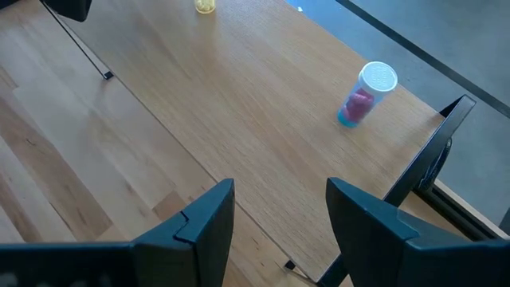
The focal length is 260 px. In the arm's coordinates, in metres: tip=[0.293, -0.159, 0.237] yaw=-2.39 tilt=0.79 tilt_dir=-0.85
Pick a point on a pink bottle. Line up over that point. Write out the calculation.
Pink bottle: pixel (378, 80)
Spot straight below the gripper: (270, 222)
Gap right in the picture ~ 0.075 m
Gap up in the picture ~ 0.091 m
Picture right, in the arm's axes = (cos(yaw), sin(yaw)) = (cos(-2.39), sin(-2.39)) = (-0.731, -0.683)
Picture up, in the arm's axes = (-sin(yaw), cos(yaw)) = (0.683, -0.731)
Move = gap right * picture right + gap up * picture up = 0.075 * (-0.731, -0.683) + 0.091 * (0.683, -0.731) = (0.007, -0.118) m
Goal = tip + move = (0.293, -0.159) + (0.007, -0.118) = (0.300, -0.277) m
Length of the move = sqrt(0.007**2 + (-0.118)**2) = 0.118 m
Lined up before the move (within 0.02 m)? 0.118 >= 0.02, so no
